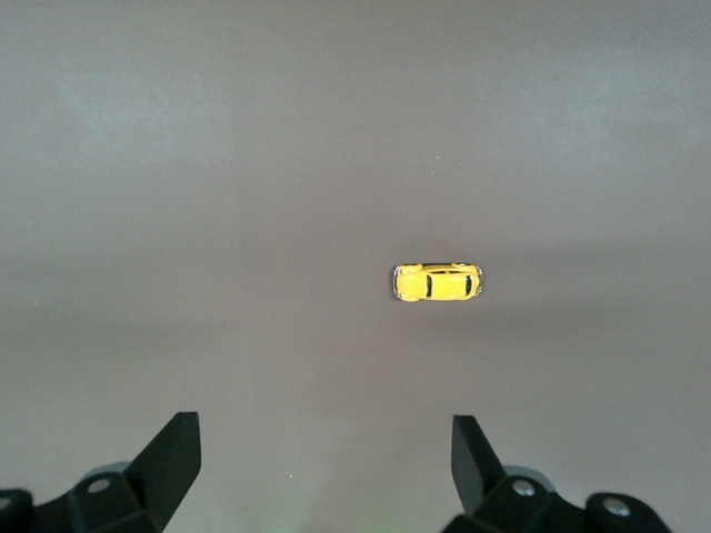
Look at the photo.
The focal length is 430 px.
depth from camera for the car at (437, 282)
Report lengths in m. Round it. Just the number.
0.53
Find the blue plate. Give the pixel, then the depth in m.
Can't see any blue plate.
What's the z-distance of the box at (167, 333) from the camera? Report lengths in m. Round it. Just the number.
No box in view.
How far apart are the spot at (306, 314) and the spot at (330, 157) in real space, point to point? Report lengths in m. Round it. Just the number.
0.21
What's the distance to the spot at (450, 288) from the camera position? Report lengths in m. Round it. Just the number.
0.53
